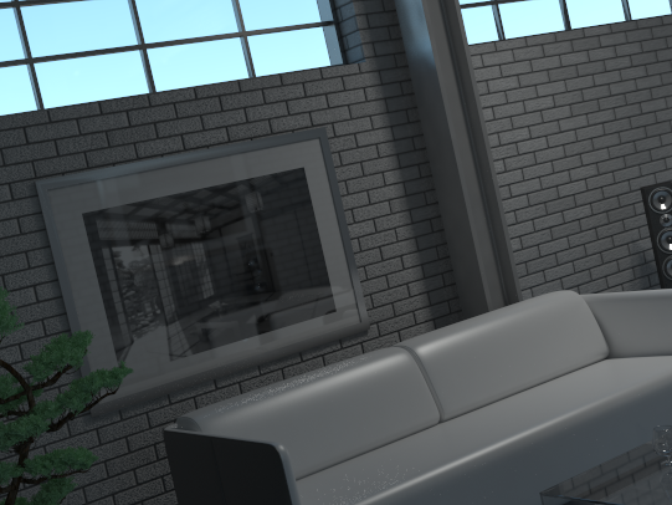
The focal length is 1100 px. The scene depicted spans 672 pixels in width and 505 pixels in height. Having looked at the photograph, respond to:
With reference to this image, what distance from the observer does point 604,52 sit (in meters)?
6.53

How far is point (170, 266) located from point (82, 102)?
836 mm

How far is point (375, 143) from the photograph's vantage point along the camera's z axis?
18.2 feet

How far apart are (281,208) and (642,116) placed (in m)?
2.65

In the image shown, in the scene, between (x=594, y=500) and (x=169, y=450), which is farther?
(x=169, y=450)

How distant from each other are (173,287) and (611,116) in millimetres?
3034

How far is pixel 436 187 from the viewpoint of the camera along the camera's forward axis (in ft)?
18.4

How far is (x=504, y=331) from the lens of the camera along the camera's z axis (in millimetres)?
4915

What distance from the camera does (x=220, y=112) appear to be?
16.6 ft

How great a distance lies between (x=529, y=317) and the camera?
5.02m

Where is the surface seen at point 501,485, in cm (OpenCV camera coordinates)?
(60, 84, 399)

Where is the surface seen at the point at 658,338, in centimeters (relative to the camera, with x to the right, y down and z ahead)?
(144, 39, 495)

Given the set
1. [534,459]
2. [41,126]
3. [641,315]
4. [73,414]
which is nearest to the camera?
[73,414]

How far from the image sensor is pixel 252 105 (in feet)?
16.9

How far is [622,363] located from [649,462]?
1.30m

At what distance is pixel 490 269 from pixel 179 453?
7.04ft

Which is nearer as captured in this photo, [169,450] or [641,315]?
[169,450]

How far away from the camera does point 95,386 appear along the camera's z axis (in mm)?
3225

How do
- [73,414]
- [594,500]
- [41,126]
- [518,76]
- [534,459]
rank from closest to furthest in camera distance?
[73,414]
[594,500]
[534,459]
[41,126]
[518,76]

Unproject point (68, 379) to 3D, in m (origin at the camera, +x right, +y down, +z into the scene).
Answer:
(-1.11, 0.53, 4.55)

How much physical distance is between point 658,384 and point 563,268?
69.0 inches

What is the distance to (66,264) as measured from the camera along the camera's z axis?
457cm

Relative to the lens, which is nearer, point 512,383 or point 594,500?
point 594,500
